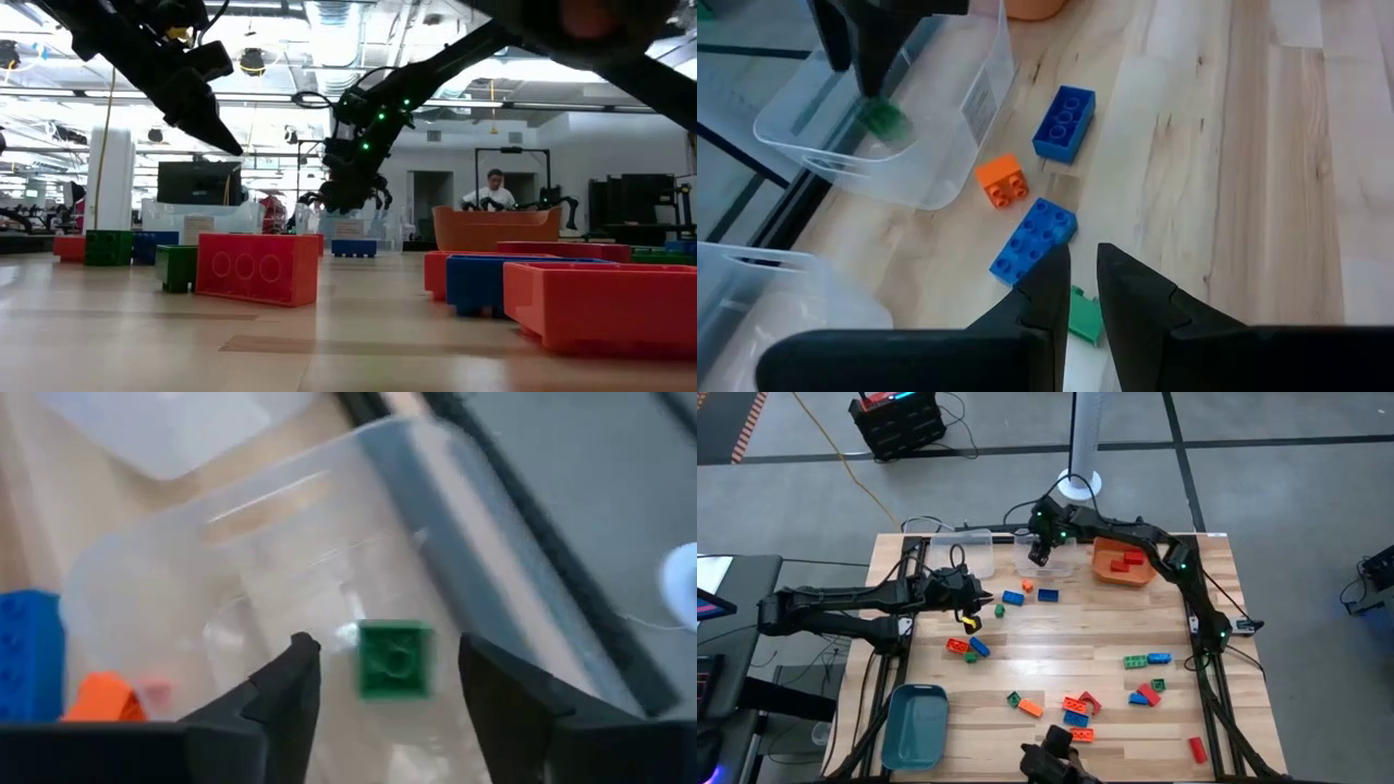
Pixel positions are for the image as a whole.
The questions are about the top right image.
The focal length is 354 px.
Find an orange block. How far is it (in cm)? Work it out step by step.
Location: (1002, 179)
Edges: (985, 190), (1022, 170)
Span in the image = √((1022 - 985)² + (190 - 170)²) = 42 px
Real span ≈ 3.1 cm
Distance from the camera = focal length · real span / span in the image = 354 · 3.1 / 42 = 26.1 cm
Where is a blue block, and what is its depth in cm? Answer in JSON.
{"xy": [1033, 238], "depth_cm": 24.5}
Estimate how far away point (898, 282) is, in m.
0.27
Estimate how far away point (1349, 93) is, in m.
0.29
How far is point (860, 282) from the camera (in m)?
0.27
